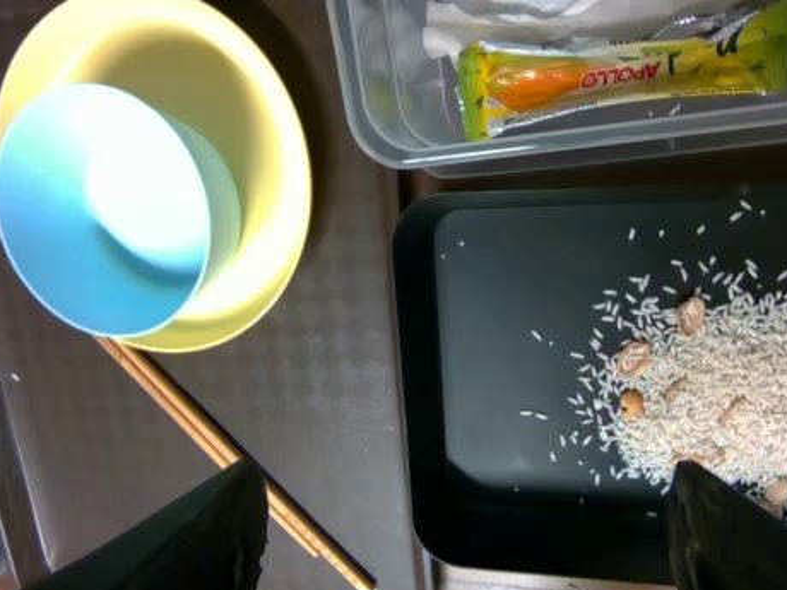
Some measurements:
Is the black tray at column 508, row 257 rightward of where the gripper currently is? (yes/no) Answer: yes
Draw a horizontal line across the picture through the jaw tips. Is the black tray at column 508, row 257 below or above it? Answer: The black tray at column 508, row 257 appears above the jaw tips in the picture.
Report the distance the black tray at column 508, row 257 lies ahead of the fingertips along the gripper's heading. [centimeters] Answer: 19 cm from the fingertips.
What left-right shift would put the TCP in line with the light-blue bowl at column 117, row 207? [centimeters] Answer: Close to 19 cm left.
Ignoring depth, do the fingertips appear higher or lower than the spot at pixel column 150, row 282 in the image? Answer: The fingertips are lower in the image.
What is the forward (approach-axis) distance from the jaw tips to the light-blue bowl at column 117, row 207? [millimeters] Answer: About 231 mm.
